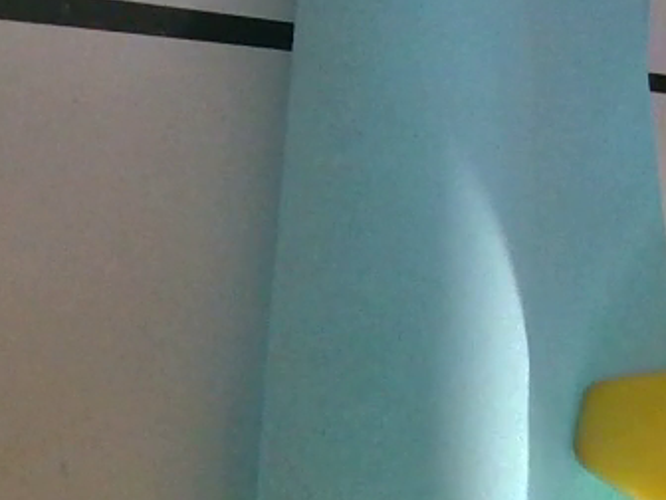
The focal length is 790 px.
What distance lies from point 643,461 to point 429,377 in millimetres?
45

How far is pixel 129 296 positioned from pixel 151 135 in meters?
0.02

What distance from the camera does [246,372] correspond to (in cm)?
11.1

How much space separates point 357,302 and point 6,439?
4.7cm

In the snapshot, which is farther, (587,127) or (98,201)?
(587,127)

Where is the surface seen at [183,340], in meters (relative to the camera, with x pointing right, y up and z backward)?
(-0.020, -0.012, -0.105)

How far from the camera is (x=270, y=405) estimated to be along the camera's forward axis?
111mm

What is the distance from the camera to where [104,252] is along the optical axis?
10.0 centimetres

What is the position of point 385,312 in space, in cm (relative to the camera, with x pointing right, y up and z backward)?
(0.7, -0.9, -10.6)

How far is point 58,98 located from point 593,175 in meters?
0.10

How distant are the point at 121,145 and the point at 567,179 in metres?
0.08

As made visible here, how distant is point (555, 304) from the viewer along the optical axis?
0.442 feet

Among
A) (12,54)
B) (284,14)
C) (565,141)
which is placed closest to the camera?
(12,54)

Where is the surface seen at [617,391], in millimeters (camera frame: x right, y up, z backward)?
(49, -24, -132)

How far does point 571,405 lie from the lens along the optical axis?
0.14 m

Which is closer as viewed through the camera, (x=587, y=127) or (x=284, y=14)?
(x=284, y=14)

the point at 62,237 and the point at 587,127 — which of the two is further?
the point at 587,127

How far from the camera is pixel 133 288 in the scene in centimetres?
10.2

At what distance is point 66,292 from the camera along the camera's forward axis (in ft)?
0.32

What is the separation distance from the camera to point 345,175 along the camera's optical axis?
108 millimetres

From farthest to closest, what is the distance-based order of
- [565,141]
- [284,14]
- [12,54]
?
[565,141] > [284,14] > [12,54]

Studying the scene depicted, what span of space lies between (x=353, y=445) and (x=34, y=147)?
0.182ft

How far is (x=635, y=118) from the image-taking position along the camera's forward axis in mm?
157
